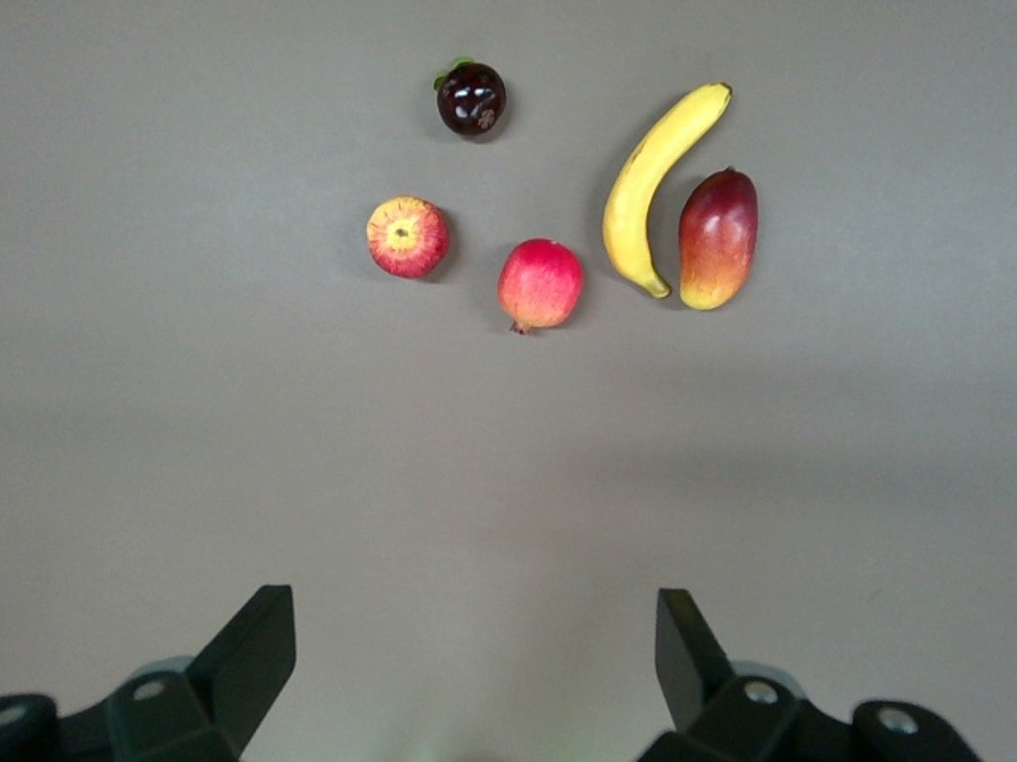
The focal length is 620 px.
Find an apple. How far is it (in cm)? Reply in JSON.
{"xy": [407, 230], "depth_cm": 53.1}
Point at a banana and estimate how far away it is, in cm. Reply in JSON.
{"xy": [696, 111], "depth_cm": 52.5}
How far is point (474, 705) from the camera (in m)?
0.678
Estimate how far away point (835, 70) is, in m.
0.550
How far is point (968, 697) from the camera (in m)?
0.644
